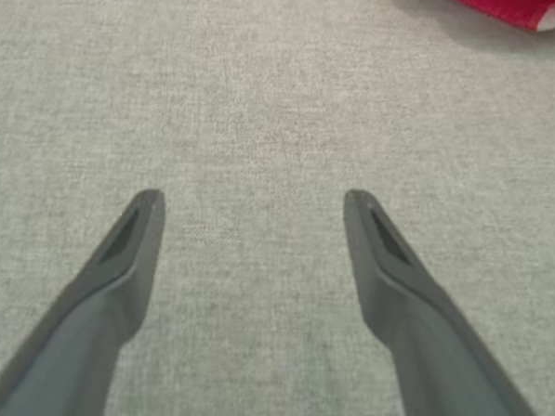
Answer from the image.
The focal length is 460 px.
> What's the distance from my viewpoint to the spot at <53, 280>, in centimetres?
13.5 centimetres from the camera.
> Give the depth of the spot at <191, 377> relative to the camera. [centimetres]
About 12.9 centimetres.
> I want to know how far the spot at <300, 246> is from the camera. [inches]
Depth: 6.0 inches.
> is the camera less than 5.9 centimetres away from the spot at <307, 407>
No.
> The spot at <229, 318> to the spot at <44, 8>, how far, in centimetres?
My estimate is 17.6 centimetres.
